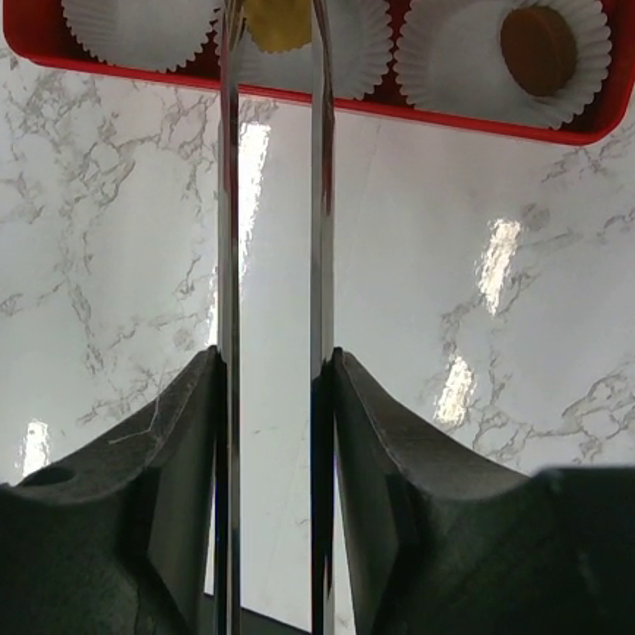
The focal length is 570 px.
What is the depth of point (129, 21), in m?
0.28
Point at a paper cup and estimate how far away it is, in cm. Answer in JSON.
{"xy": [354, 27], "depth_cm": 25.0}
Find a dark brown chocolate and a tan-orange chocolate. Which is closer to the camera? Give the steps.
Dark brown chocolate: at (537, 50), depth ≈ 23.2 cm
Tan-orange chocolate: at (278, 10), depth ≈ 15.9 cm
Depths: 15.9 < 23.2
Answer: tan-orange chocolate
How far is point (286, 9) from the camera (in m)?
0.16
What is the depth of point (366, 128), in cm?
27.4
